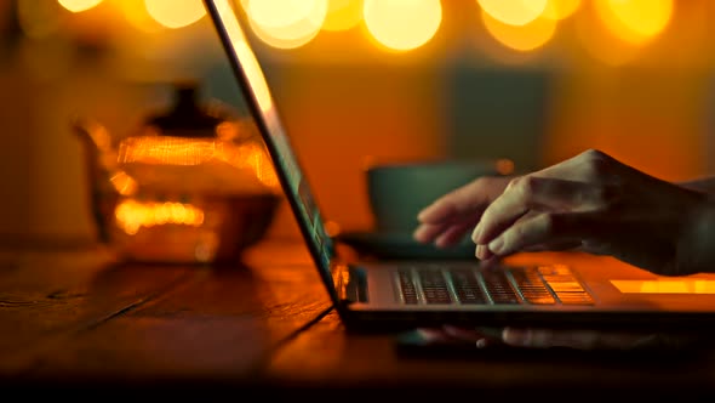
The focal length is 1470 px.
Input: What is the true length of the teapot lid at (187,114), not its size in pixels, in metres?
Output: 0.056 metres
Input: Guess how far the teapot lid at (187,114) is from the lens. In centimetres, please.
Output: 101.5 centimetres
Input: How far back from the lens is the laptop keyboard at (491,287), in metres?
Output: 0.832 metres
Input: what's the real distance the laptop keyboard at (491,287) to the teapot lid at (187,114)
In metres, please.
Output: 0.288 metres
